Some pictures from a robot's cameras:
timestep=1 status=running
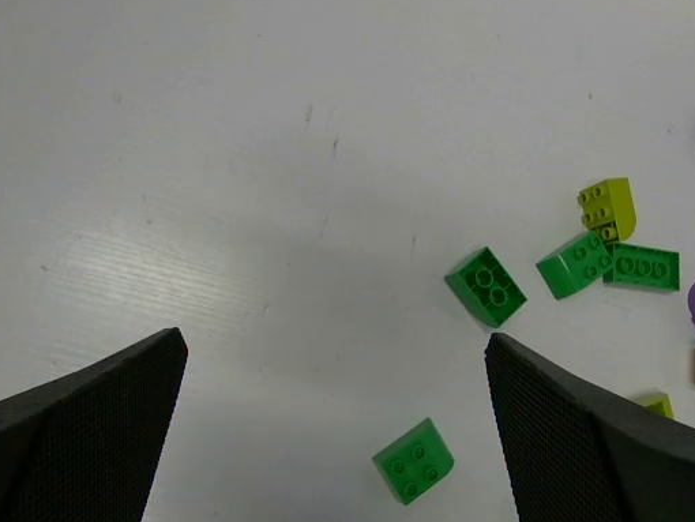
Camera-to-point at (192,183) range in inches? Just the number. 13.4
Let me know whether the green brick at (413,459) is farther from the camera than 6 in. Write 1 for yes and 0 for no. 1
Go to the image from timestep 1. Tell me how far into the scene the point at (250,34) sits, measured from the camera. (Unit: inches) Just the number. 14.5
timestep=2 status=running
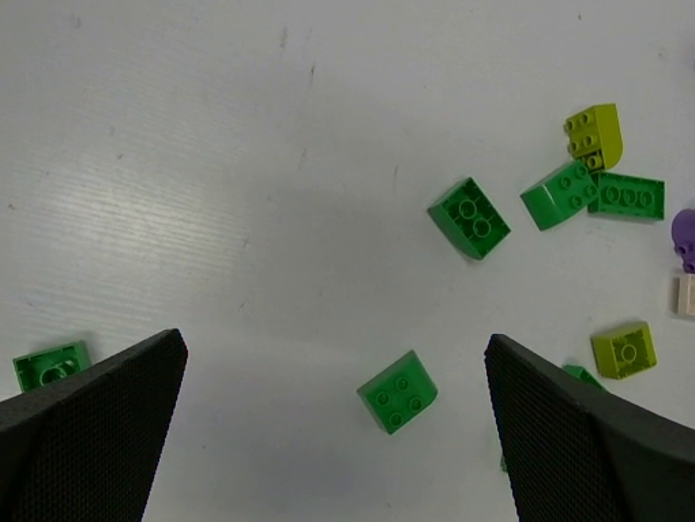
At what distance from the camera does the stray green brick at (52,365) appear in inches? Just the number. 11.2
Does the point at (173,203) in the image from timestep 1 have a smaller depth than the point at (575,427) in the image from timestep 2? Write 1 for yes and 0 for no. 0
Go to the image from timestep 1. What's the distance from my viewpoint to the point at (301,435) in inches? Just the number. 13.0
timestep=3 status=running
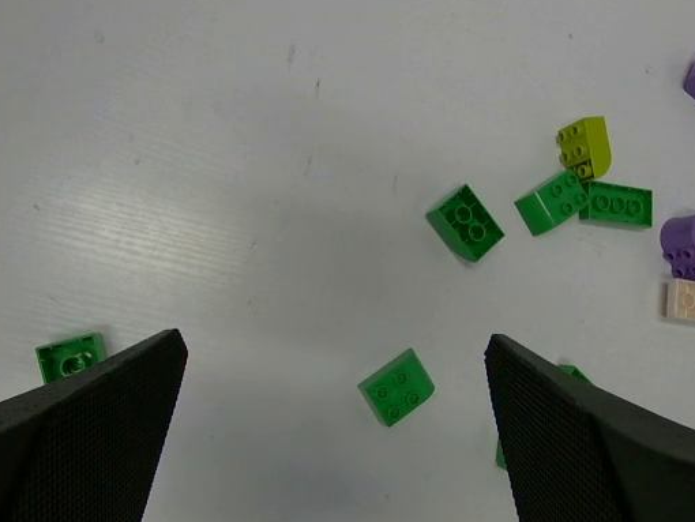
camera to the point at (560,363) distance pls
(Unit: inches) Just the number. 16.1
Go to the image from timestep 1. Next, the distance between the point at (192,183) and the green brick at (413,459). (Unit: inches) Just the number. 8.8
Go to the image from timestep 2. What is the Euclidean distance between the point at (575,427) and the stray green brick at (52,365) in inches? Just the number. 11.0
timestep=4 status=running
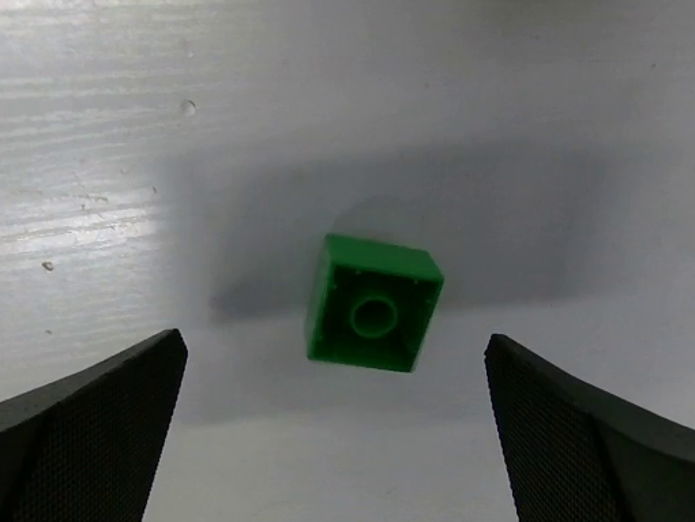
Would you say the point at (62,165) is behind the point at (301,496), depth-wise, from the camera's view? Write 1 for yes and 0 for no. 0
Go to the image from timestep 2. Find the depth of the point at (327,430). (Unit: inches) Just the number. 13.3
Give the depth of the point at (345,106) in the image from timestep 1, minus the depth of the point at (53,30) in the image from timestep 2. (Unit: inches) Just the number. 2.5
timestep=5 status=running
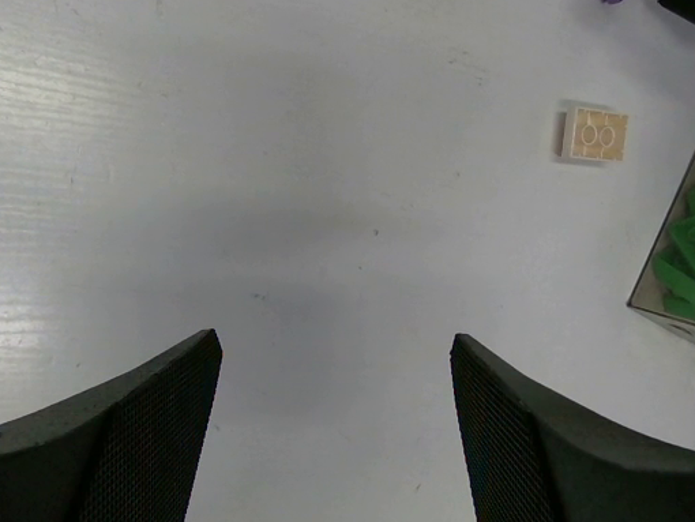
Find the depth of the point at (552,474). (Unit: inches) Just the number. 2.9
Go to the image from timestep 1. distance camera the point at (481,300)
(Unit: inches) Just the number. 14.4
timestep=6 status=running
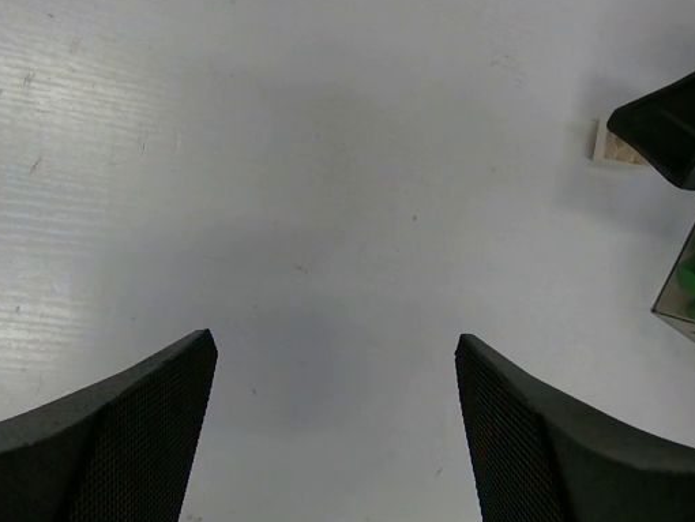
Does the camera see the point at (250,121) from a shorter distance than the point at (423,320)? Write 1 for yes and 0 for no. 1
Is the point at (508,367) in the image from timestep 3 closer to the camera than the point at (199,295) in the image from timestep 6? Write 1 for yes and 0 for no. 1
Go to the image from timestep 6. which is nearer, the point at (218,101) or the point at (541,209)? point at (218,101)
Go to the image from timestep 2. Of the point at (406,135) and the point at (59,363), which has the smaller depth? point at (59,363)
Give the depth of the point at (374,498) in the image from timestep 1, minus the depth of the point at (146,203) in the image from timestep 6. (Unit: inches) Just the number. 2.4
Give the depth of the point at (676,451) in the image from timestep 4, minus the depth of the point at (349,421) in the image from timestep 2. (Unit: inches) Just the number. -10.8
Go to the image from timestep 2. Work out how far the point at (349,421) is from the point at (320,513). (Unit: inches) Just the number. 2.4
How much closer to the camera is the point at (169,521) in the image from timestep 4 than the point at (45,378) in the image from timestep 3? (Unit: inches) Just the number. 3.5
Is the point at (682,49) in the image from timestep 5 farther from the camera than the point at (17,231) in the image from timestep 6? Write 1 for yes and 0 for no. 1
